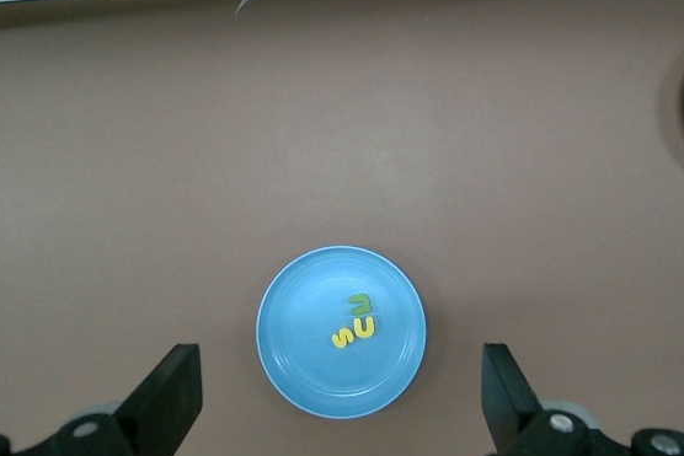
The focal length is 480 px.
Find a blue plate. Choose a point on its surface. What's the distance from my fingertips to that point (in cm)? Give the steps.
Where the fingertips would meet: at (343, 353), depth ≈ 16.4 cm
Blue plate: at (340, 318), depth ≈ 57.4 cm
Forward = object depth − fingertip depth = 57.4 − 16.4 = 41.0 cm
Right of the fingertips ≈ -2.9 cm
Down from the fingertips ≈ 11.3 cm
Straight-line distance = √(forward² + right² + down²) = √(41.0² + (-2.9)² + 11.3²) = 42.6 cm
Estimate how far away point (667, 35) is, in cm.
61.1
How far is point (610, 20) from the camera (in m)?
0.615
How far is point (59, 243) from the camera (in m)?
0.598
